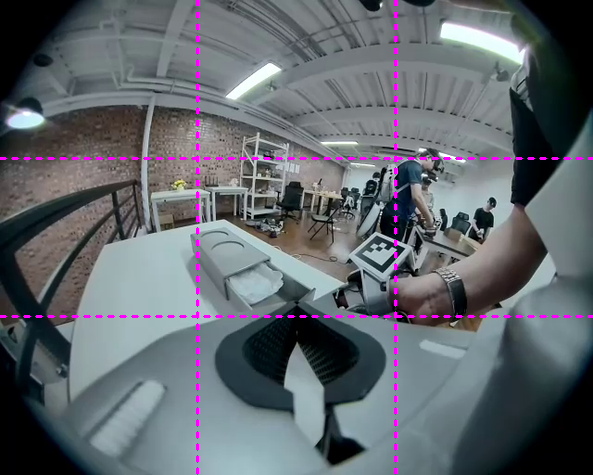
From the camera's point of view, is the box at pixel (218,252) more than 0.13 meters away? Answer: yes
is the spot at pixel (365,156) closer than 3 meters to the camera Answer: no
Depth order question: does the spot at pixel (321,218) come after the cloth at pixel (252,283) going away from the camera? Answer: yes
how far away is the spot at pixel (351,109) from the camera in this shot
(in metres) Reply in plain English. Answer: In camera coordinates, the spot at pixel (351,109) has a depth of 2.20 meters.
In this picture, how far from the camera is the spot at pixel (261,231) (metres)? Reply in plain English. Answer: The spot at pixel (261,231) appears at a camera distance of 2.50 meters.
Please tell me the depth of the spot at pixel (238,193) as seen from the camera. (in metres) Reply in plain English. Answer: In this image, the depth of the spot at pixel (238,193) is roughly 2.71 meters.
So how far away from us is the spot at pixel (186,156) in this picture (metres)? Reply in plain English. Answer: The spot at pixel (186,156) is at a depth of 2.01 meters.
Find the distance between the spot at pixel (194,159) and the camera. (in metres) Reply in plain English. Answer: Relative to the camera, the spot at pixel (194,159) sits at a depth of 2.14 meters.
